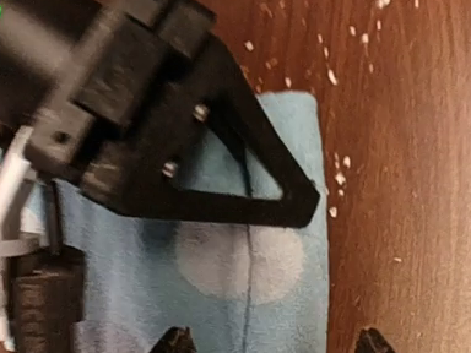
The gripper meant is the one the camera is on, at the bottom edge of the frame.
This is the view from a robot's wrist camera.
Q1. Tell me the sideways distance I'd have to cover to line up with the towel near (249,288). (Unit: millimetres) Roughly is fine.
A1. Just about 9 mm left.

Q2. depth from camera for the towel near (249,288)
(Unit: millimetres) Roughly is fine.
A2. Close to 172 mm.

